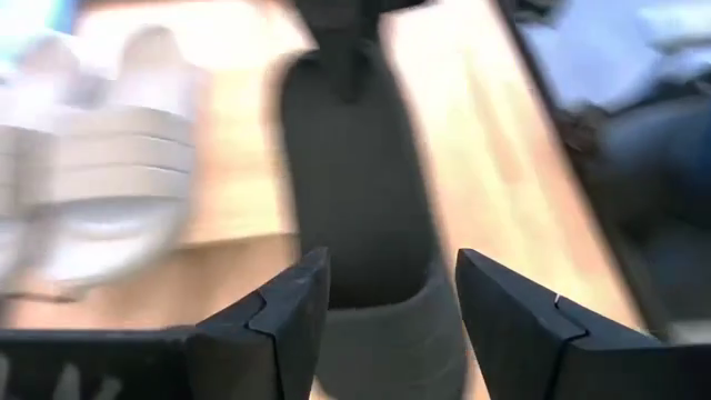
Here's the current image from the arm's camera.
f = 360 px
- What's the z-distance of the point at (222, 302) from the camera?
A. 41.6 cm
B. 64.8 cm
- A.
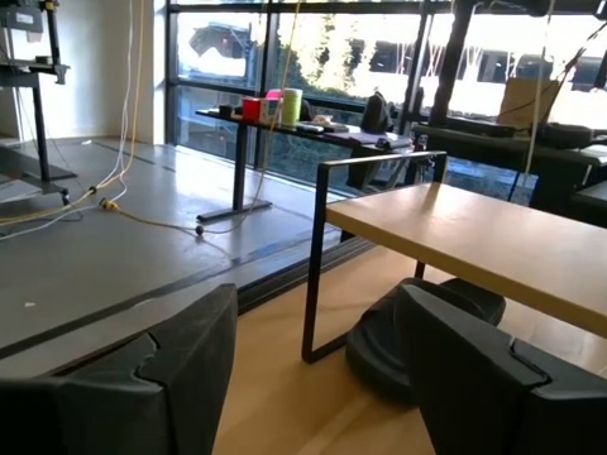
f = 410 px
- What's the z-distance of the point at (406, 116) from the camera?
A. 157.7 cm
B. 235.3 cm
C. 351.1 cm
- C.
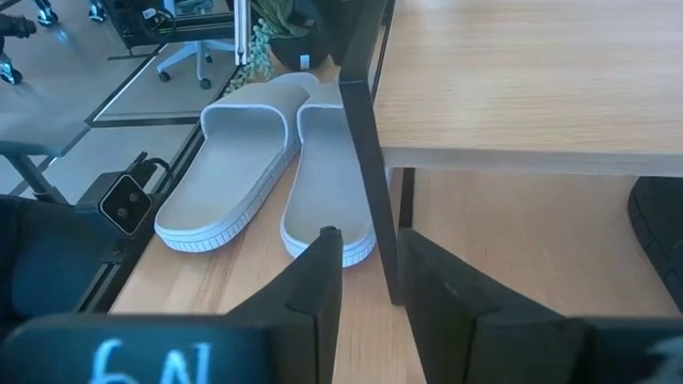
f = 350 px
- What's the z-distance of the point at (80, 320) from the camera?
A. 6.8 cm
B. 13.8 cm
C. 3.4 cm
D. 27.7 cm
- C.
